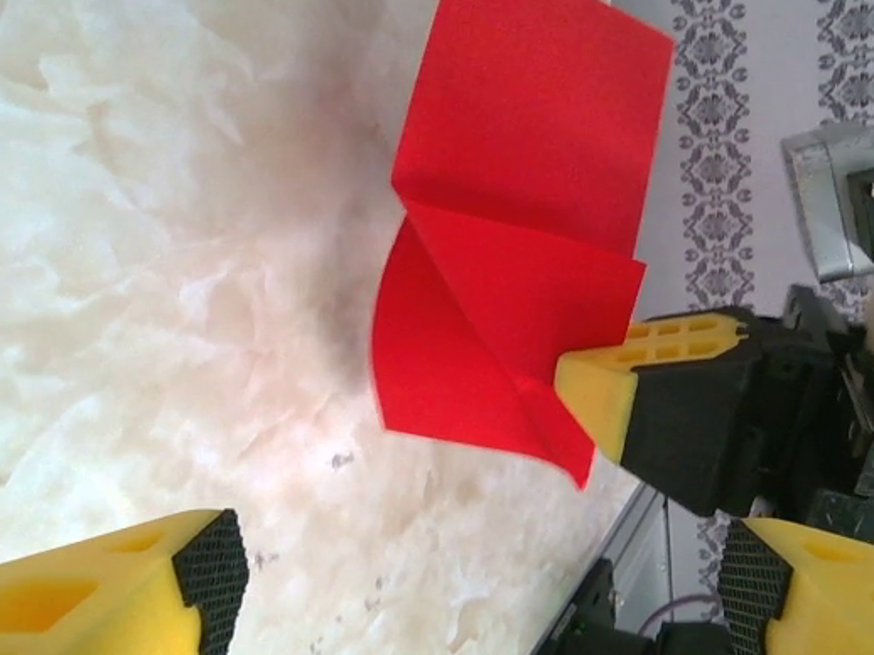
Q: Suppose you drive the end effector forward by 10 cm. Would you still come up short of the red paper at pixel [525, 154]?
A: Yes
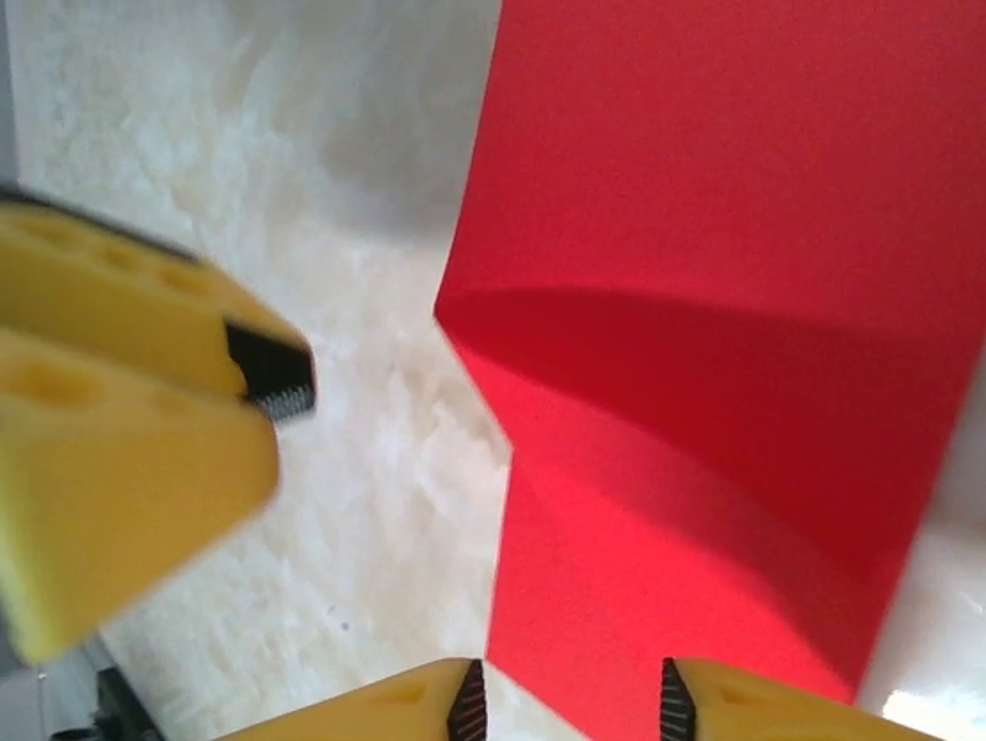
Q: Suppose you drive the end effector forward by 12 cm. Would you still come up short of the red paper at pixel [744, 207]?
A: No
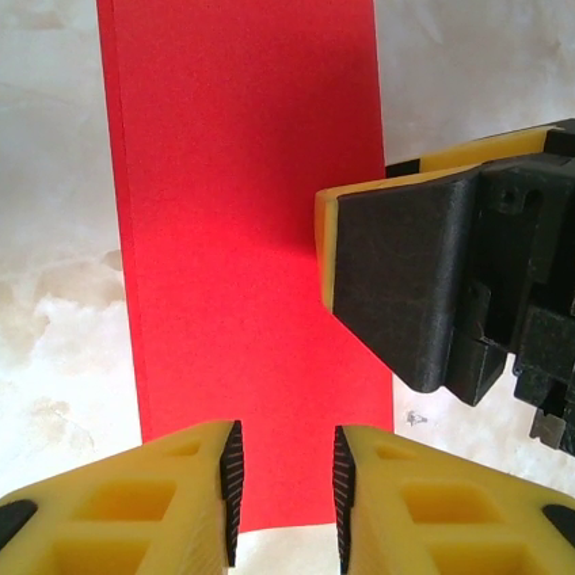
Q: Suppose you drive the end effector forward by 7 cm. Would you still come up short of the red paper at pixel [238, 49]?
A: Yes
